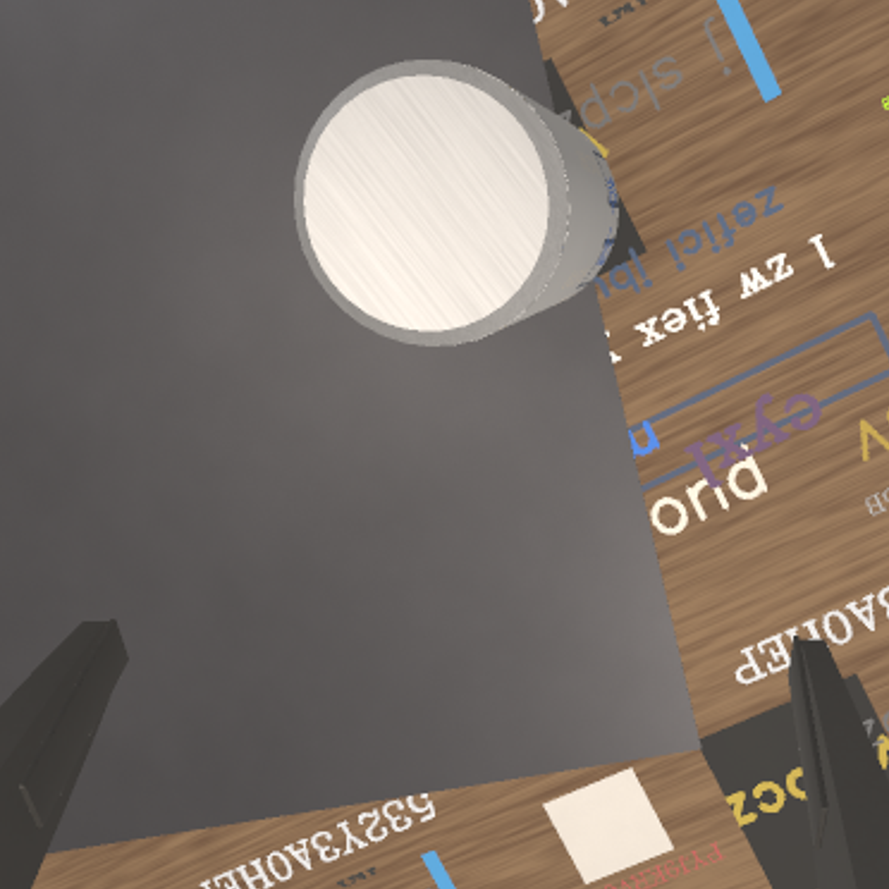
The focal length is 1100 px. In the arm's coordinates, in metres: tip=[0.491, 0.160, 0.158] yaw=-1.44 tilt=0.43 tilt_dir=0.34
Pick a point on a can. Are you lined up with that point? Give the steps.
Can: at (450, 204)
Spot straight below the gripper: (620, 394)
Gap right in the image ~ -0.028 m
Gap up in the image ~ 0.063 m
Image right, in the arm's axes = (cos(yaw), sin(yaw)) = (cos(-1.44), sin(-1.44)) = (0.130, -0.991)
Image up, in the arm's axes = (-sin(yaw), cos(yaw)) = (0.991, 0.130)
Move = gap right * image right + gap up * image up = -0.028 * (0.130, -0.991) + 0.063 * (0.991, 0.130) = (0.059, 0.036) m
Goal = tip + move = (0.491, 0.160) + (0.059, 0.036) = (0.550, 0.196) m
Length of the move = sqrt(0.059**2 + 0.036**2) = 0.069 m
Lined up (within 0.02 m)? 0.069 >= 0.02, so no
